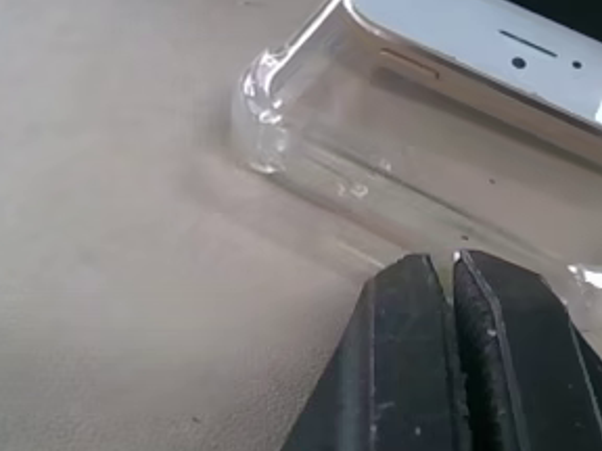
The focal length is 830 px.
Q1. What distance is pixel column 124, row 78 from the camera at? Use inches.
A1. 5.0 inches.

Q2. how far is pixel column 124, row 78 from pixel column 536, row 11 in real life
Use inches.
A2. 2.5 inches.

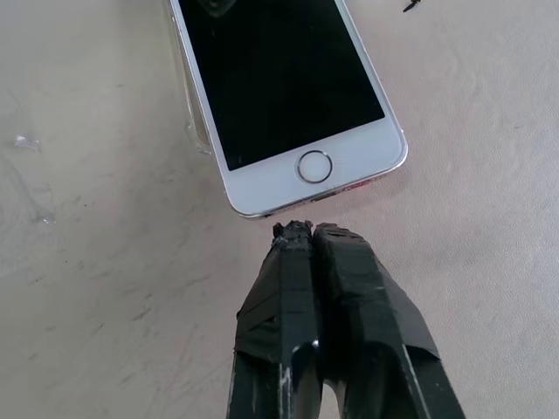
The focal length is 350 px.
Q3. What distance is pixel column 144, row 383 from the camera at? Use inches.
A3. 4.6 inches.

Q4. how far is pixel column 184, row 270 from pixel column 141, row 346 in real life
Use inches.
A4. 1.2 inches.

